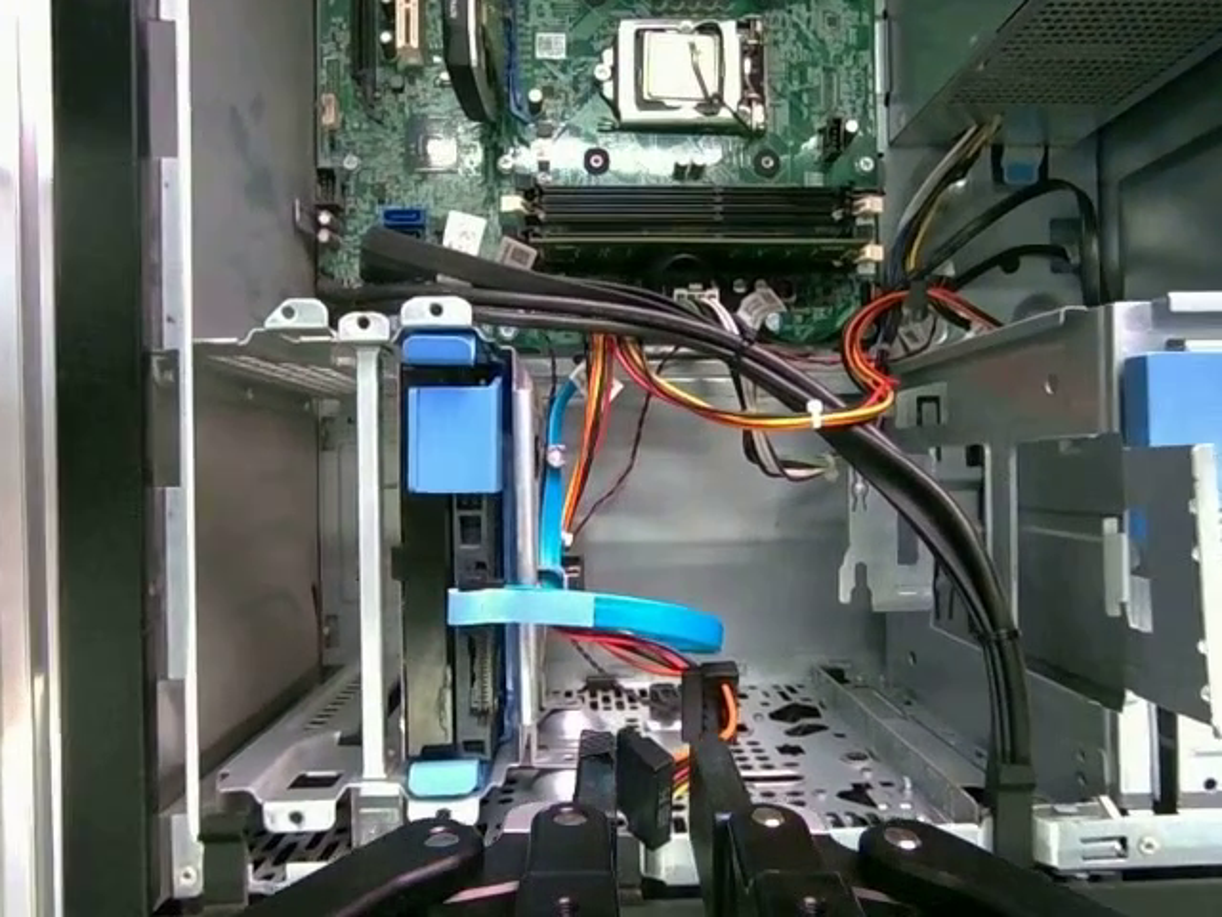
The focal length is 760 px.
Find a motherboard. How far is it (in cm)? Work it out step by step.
Pixel: (676, 148)
Edge pixels: (317, 172), (877, 172)
Apparent size = 877 − 317 = 560 px
Real size ≈ 24.0 cm
Distance from the camera = focal length × real size ÷ apparent size = 760 × 24.0 ÷ 560 = 32.6 cm
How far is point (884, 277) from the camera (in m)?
0.327
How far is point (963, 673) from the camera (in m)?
0.266
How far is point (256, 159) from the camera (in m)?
0.263
